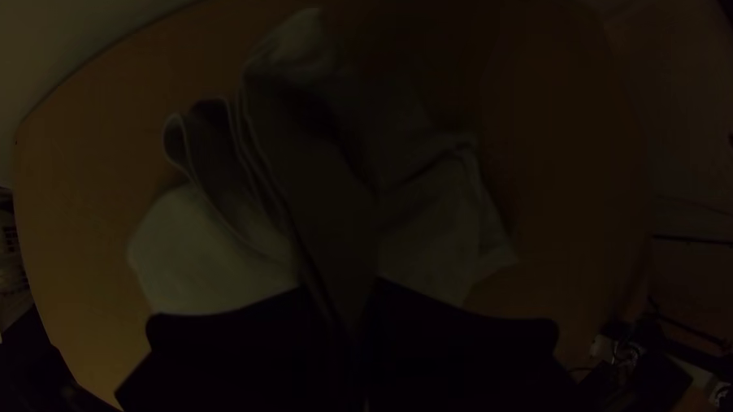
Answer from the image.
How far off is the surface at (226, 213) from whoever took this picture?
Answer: About 0.189 m
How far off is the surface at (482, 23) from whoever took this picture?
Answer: About 0.293 m
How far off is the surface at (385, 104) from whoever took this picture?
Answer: About 0.244 m
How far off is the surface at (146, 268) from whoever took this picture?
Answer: About 0.210 m
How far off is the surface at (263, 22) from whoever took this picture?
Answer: About 0.242 m
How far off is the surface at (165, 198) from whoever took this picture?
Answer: About 0.213 m
